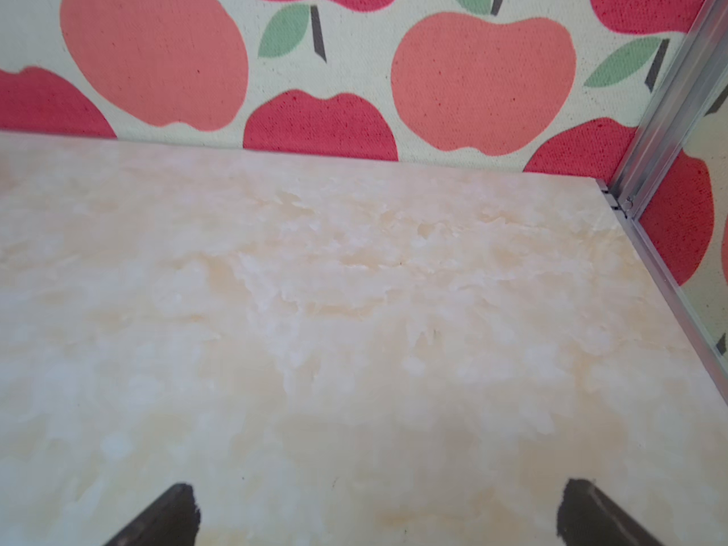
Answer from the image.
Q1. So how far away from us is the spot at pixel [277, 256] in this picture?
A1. 318 millimetres

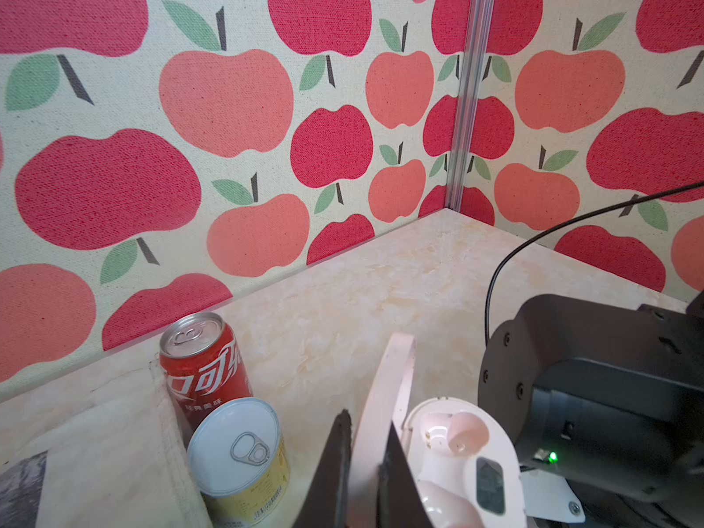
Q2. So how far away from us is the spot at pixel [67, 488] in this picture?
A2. 239 millimetres

